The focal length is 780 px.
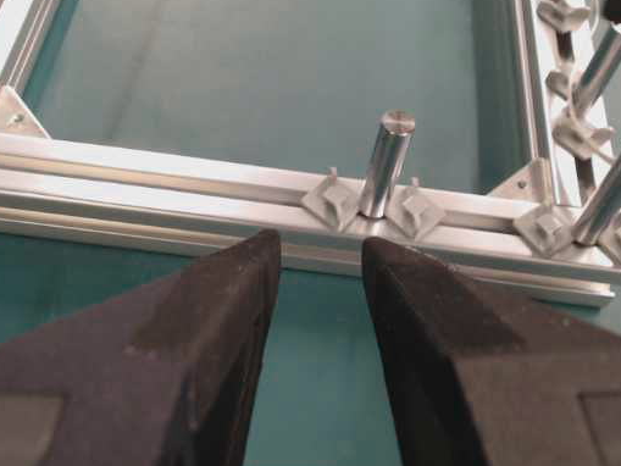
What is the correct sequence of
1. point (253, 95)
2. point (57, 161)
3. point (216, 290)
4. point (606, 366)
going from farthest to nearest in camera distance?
point (253, 95)
point (57, 161)
point (216, 290)
point (606, 366)

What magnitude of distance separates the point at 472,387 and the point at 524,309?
23 millimetres

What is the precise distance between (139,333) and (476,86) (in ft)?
1.144

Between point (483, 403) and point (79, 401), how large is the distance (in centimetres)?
3.8

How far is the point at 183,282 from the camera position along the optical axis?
0.106 metres

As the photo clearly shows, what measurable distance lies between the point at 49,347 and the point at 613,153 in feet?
1.192

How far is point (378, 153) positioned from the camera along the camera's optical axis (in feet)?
0.936

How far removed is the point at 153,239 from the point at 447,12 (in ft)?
0.737

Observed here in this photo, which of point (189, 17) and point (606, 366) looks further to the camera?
point (189, 17)

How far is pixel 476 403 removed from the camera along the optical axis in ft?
0.237

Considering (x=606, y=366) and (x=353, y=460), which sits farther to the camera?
(x=353, y=460)

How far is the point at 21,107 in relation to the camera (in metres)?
0.331

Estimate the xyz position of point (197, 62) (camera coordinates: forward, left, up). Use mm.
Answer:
(390, 57, 86)

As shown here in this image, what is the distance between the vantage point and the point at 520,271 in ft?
1.064

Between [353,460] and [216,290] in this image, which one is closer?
[216,290]

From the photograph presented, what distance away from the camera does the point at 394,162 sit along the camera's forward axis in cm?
28.6

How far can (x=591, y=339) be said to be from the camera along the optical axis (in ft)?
0.270

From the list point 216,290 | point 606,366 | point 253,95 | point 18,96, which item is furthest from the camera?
point 253,95

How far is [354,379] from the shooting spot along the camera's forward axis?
1.002 feet

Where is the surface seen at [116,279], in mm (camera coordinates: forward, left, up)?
(316, 79, -19)

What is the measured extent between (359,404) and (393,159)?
95 mm

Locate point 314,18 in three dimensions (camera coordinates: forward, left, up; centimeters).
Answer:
(41.9, -0.2, 11.6)

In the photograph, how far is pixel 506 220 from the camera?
0.327 metres
